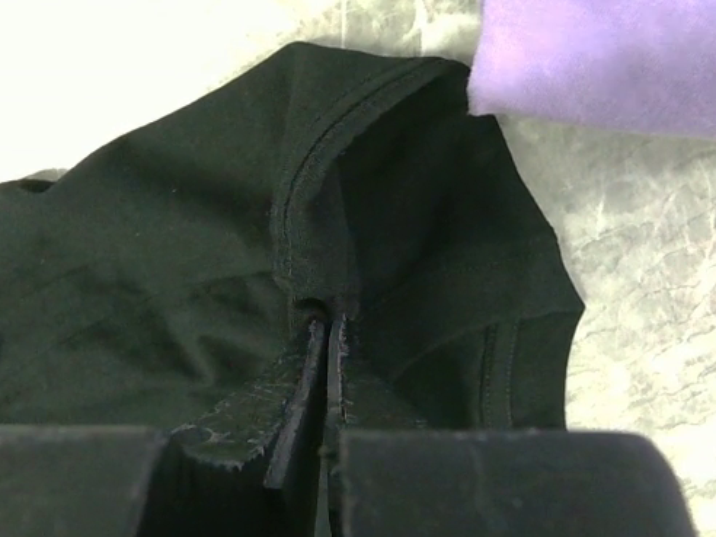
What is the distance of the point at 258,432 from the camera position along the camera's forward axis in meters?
0.076

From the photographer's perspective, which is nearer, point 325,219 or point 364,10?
point 325,219

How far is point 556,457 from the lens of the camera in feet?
0.108

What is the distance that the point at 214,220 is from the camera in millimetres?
186

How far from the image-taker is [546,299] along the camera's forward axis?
0.195 m

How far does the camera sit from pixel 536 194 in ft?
0.625

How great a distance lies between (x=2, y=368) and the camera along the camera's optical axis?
0.204 meters

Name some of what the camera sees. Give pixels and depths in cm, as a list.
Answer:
- black shirt [163, 277]: 19.5 cm
- lavender shirt [643, 29]: 12.7 cm

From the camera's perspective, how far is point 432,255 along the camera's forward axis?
193 mm

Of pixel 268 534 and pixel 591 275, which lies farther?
pixel 591 275

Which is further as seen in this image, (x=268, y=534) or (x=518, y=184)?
(x=518, y=184)

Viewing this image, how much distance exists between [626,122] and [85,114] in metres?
0.162

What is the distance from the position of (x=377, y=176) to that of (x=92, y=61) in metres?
0.097

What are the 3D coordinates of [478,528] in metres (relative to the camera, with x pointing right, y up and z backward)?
(0.006, -0.014, -0.031)

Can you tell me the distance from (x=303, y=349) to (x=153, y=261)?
96mm

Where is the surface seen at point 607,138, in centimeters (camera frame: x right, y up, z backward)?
(8.1, 4.2, -18.4)

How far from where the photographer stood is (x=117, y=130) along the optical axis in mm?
184
